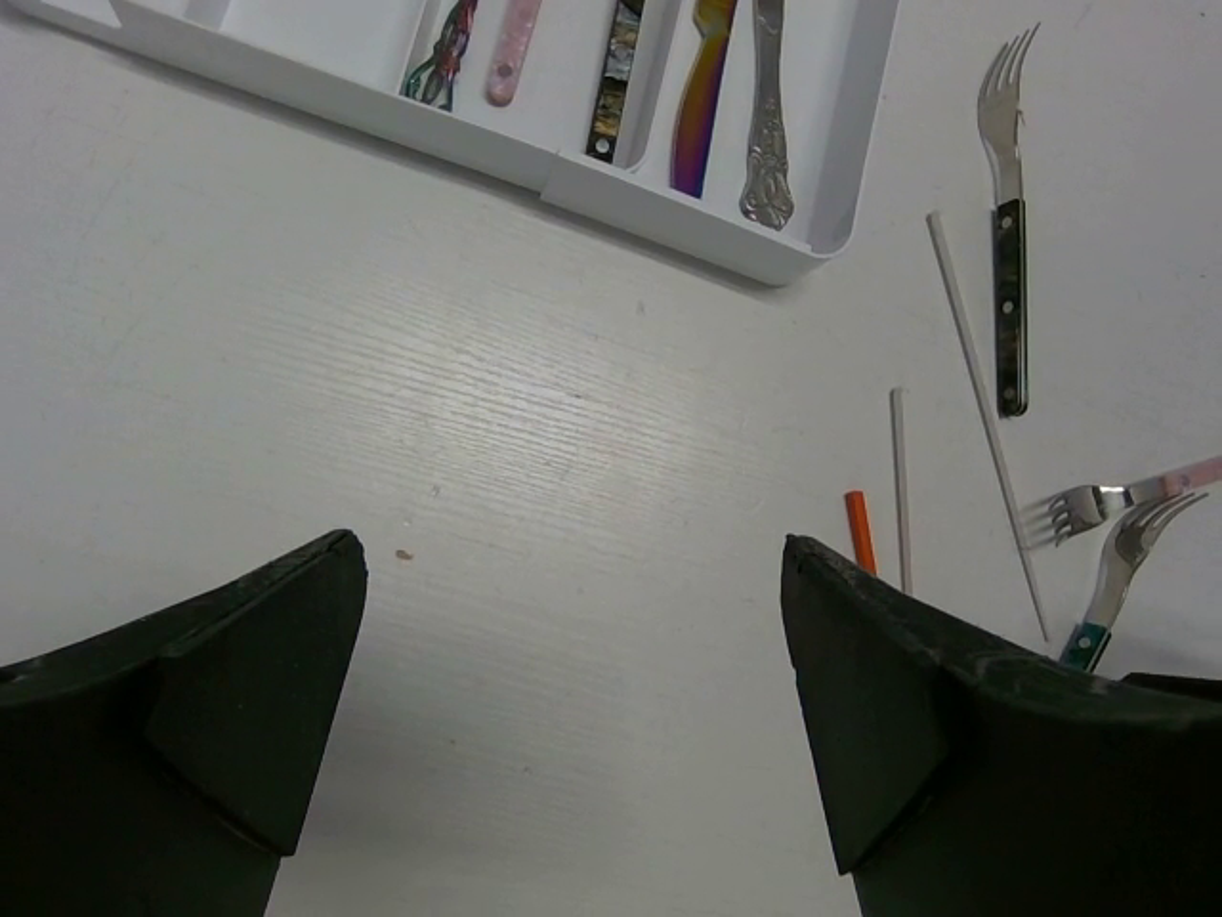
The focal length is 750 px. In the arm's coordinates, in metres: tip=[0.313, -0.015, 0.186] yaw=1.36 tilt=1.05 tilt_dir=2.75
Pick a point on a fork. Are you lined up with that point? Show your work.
Fork: at (999, 90)
Going straight down, the gripper lands at: (463, 559)
Gap right in the picture ≈ 0.285 m
Gap up in the picture ≈ 0.260 m
Picture right, in the arm's axes = (cos(yaw), sin(yaw)) = (cos(1.36), sin(1.36)) = (0.209, 0.978)
Picture up, in the arm's axes = (-sin(yaw), cos(yaw)) = (-0.978, 0.209)
Move = gap right × picture right + gap up × picture up = 0.285 × (0.209, 0.978) + 0.260 × (-0.978, 0.209) = (-0.195, 0.333) m
New position = tip + move = (0.313, -0.015) + (-0.195, 0.333) = (0.118, 0.318) m
Length of the move = √((-0.195)² + 0.333²) = 0.386 m
Lined up (within 0.02 m)? 0.386 ≥ 0.02, so no
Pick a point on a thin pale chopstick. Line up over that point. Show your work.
Thin pale chopstick: at (936, 218)
Going straight down, the gripper lands at: (463, 559)
Gap right in the picture ≈ 0.240 m
Gap up in the picture ≈ 0.179 m
Picture right, in the arm's axes = (cos(yaw), sin(yaw)) = (cos(1.36), sin(1.36)) = (0.209, 0.978)
Picture up, in the arm's axes = (-sin(yaw), cos(yaw)) = (-0.978, 0.209)
Move = gap right × picture right + gap up × picture up = 0.240 × (0.209, 0.978) + 0.179 × (-0.978, 0.209) = (-0.125, 0.272) m
New position = tip + move = (0.313, -0.015) + (-0.125, 0.272) = (0.188, 0.257) m
Length of the move = √((-0.125)² + 0.272²) = 0.299 m
Lined up before moving (within 0.02 m)? 0.299 ≥ 0.02, so no
